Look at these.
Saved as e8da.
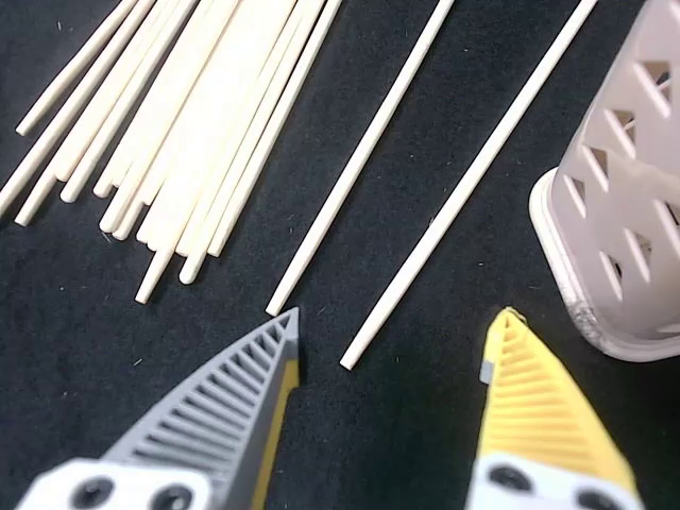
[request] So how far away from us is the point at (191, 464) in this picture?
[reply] 8.3 centimetres
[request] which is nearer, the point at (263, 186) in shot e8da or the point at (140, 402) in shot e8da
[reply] the point at (140, 402) in shot e8da
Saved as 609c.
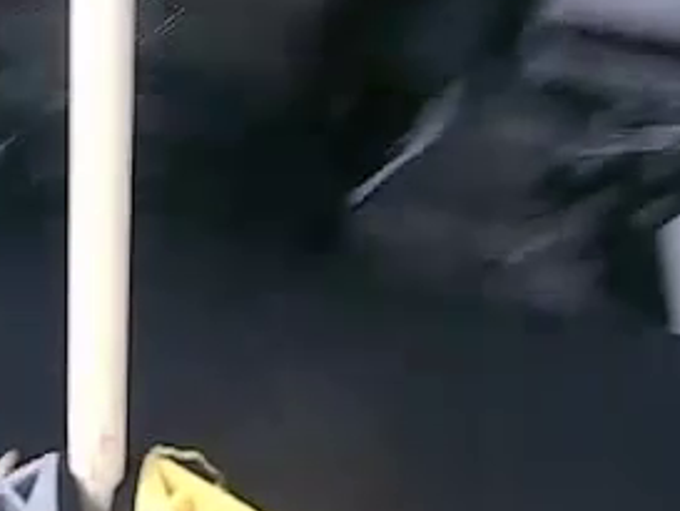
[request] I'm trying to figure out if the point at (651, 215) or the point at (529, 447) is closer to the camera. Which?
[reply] the point at (529, 447)
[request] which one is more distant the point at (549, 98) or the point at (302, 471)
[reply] the point at (549, 98)
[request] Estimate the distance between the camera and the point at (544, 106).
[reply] 189.2 centimetres
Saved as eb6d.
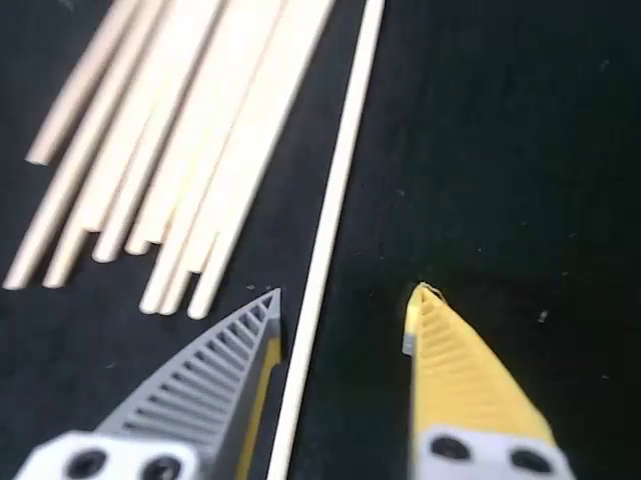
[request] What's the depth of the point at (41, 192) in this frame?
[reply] 16.6 centimetres
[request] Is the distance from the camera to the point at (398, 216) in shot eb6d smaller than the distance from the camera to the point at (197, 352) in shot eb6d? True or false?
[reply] false
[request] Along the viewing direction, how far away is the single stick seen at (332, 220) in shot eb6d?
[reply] 15.0 centimetres
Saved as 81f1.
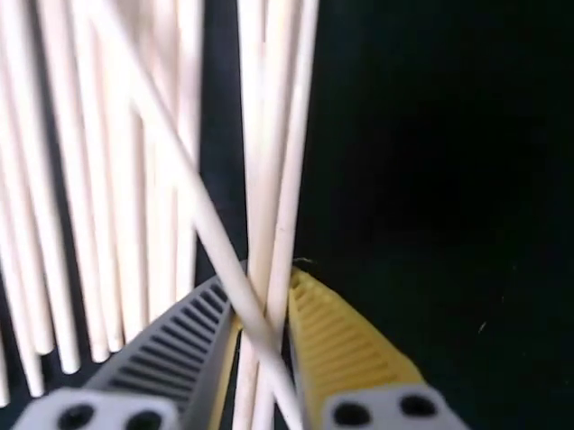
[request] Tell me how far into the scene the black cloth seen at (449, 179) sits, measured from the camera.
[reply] 11.2 centimetres
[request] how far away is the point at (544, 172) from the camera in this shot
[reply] 11.2 centimetres
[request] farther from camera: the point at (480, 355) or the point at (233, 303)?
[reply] the point at (480, 355)
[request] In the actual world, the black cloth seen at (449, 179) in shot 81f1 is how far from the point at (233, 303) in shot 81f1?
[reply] 6.7 centimetres
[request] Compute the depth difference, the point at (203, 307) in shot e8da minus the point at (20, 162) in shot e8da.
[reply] -3.2 centimetres
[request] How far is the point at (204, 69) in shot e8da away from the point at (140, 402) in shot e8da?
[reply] 14.0 centimetres
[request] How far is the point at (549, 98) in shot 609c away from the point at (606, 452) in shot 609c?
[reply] 144.5 centimetres
